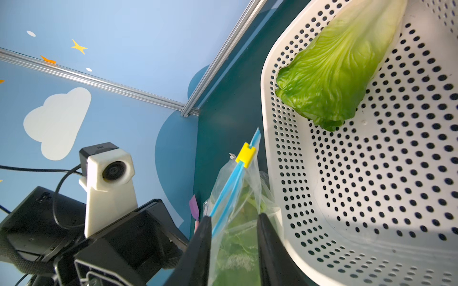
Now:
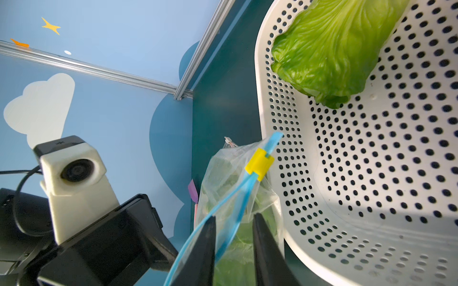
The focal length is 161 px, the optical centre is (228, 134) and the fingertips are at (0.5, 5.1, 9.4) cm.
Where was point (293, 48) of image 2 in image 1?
[294, 79]
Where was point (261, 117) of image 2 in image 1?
[265, 133]
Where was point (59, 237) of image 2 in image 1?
[88, 230]
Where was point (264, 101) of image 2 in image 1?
[268, 121]
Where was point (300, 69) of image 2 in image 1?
[300, 96]
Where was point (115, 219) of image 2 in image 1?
[136, 218]
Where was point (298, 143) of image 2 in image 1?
[299, 161]
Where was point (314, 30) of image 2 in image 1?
[312, 66]
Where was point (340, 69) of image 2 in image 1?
[334, 98]
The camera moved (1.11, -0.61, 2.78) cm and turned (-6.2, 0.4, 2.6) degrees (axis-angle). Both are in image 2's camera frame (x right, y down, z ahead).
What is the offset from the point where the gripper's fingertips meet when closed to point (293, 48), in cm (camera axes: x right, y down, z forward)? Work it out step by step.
In image 1: (294, 79)
Lens distortion: small
With the camera's turn undone = (294, 79) rotated by (6.2, -0.4, -2.6) degrees = (293, 56)
Disparity in y = 56 - 48 = 8 px, too small to triangulate
Estimated depth ≈ 18.5 cm
Right of the camera ≈ 7.5 cm
Down from the camera ≈ -9.2 cm
Offset = (right, down, depth) - fingertips = (7.5, -9.2, 18.5) - (0.5, 5.1, 9.4) = (7.0, -14.3, 9.1) cm
Is that point where the fingertips would close? no
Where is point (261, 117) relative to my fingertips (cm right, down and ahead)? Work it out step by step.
In image 1: (265, 133)
Lens distortion: small
With the camera's turn undone = (265, 133) rotated by (6.2, -0.4, -2.6) degrees = (264, 114)
Disparity in x = 264 - 261 = 3 px, too small to triangulate
Estimated depth ≈ 25.9 cm
Right of the camera = (x - centre x) · depth / focal length = (261 - 228) · 25.9 / 161 = 5.3 cm
Down from the camera = (y - centre y) · depth / focal length = (117 - 134) · 25.9 / 161 = -2.7 cm
Offset = (right, down, depth) - fingertips = (5.3, -2.7, 25.9) - (0.5, 5.1, 9.4) = (4.8, -7.8, 16.5) cm
Is that point where the fingertips would close? no
